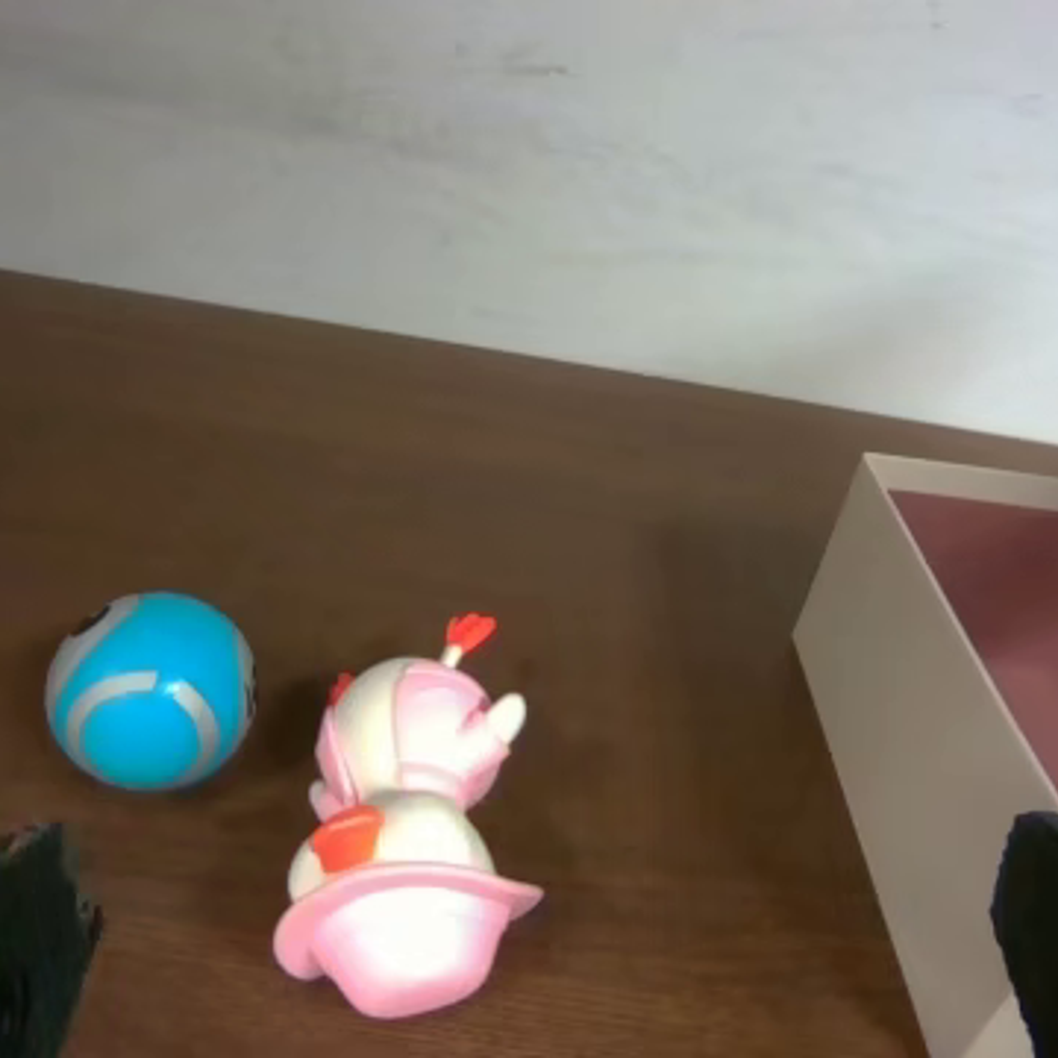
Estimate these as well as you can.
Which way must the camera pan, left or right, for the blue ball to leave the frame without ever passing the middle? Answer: Right
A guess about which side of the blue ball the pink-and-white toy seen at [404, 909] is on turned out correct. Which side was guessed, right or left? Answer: Right
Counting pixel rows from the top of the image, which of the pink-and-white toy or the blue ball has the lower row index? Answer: The blue ball
